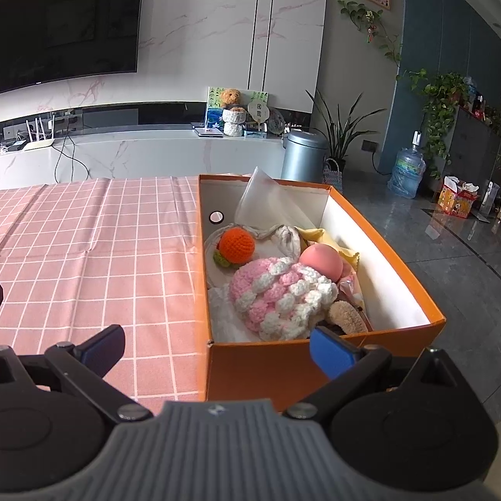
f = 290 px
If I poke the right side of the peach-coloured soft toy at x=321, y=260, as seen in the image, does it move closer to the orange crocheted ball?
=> yes
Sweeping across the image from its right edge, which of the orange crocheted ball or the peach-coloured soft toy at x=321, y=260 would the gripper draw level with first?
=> the peach-coloured soft toy
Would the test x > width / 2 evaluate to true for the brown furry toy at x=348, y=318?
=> yes
